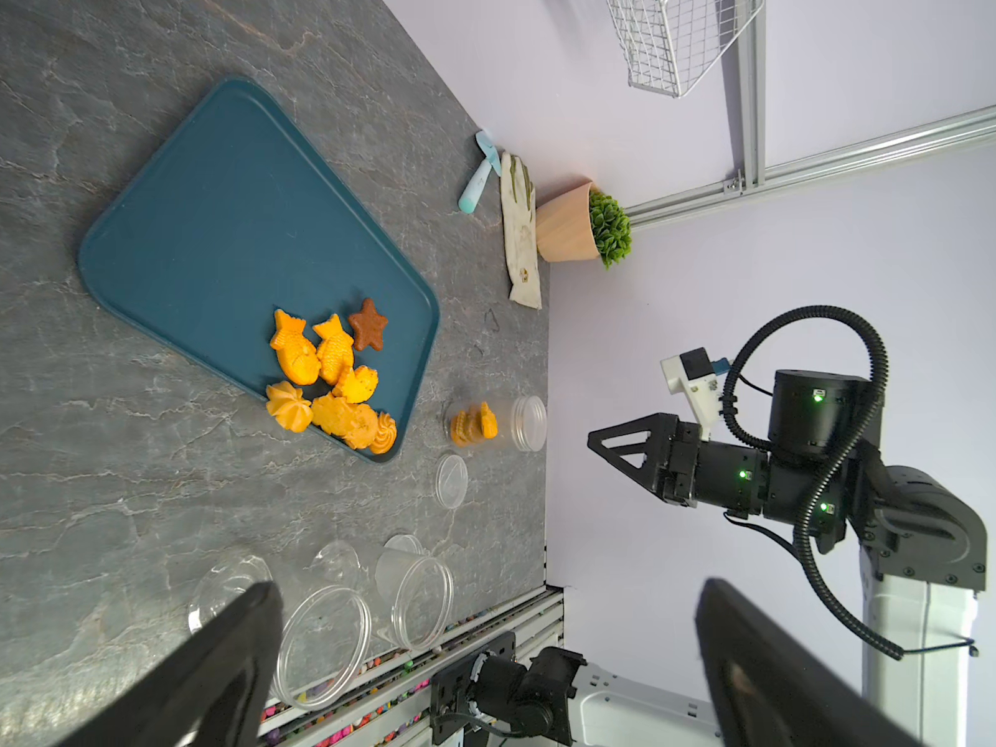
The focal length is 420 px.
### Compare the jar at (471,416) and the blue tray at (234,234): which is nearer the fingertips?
Should be the blue tray.

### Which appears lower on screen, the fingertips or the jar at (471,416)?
The fingertips are lower in the picture.

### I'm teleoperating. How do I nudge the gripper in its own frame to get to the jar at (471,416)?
The gripper should go 0.008 m left, 0.208 m down and 0.394 m forward.

